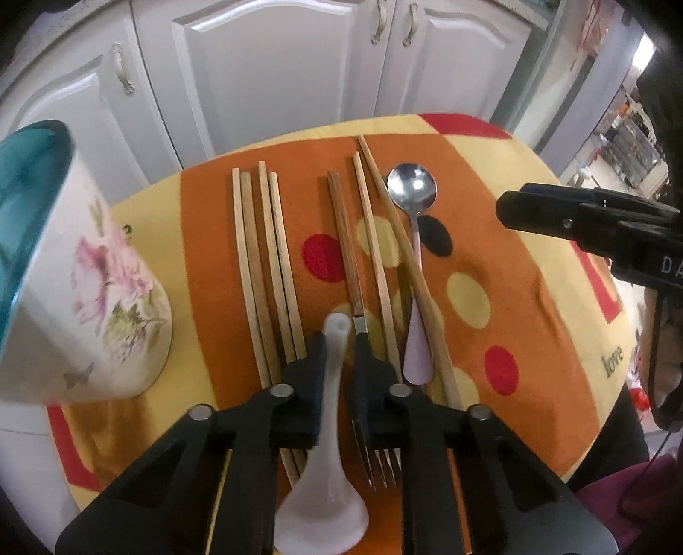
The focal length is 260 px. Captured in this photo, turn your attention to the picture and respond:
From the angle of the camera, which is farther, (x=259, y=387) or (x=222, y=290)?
(x=222, y=290)

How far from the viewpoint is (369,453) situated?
118mm

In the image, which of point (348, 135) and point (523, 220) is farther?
point (348, 135)

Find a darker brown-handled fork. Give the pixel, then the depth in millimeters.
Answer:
(348, 273), 163 millimeters

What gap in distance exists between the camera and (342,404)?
131mm

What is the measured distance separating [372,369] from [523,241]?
0.192 meters

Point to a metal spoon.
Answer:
(412, 186)

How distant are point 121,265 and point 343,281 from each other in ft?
0.405

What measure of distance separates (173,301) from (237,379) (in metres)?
0.067

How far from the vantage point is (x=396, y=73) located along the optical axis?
1.424 ft

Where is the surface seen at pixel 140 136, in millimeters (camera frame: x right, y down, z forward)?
(-373, -270, 335)

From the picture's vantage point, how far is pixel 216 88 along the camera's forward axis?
1.110ft

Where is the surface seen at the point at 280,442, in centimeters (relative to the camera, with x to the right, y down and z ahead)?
(-1.7, 4.8, 6.6)

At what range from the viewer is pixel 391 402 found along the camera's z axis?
0.245ft

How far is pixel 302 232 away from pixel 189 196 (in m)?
0.103

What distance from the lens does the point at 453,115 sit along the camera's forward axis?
26.9cm

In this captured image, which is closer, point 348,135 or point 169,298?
point 169,298

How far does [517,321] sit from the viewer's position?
0.520 feet

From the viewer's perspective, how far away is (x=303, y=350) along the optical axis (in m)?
0.140

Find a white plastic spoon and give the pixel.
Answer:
(329,461)
